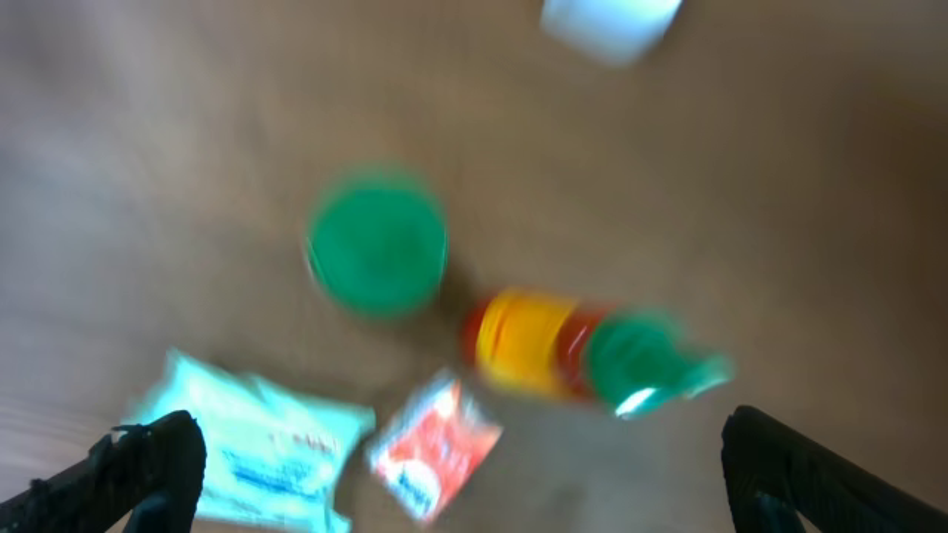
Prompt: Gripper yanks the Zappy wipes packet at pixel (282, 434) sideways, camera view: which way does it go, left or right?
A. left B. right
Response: B

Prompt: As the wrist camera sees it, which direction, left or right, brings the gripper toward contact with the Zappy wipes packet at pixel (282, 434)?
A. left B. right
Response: A

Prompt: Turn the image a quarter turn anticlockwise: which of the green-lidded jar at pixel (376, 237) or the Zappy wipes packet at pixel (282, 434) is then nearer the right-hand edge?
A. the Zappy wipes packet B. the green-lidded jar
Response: A

